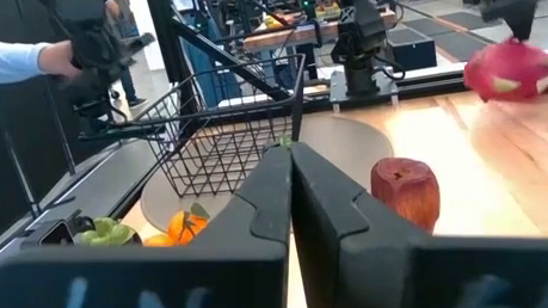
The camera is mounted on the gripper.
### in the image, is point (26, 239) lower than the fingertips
yes

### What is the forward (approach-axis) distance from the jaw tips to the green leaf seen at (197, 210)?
about 0.258 m

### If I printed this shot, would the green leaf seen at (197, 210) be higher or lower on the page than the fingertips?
lower

